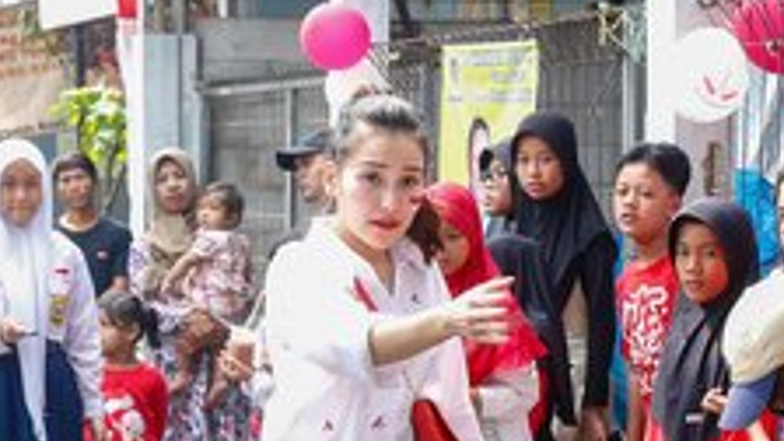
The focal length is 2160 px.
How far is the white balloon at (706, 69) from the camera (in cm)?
707.4
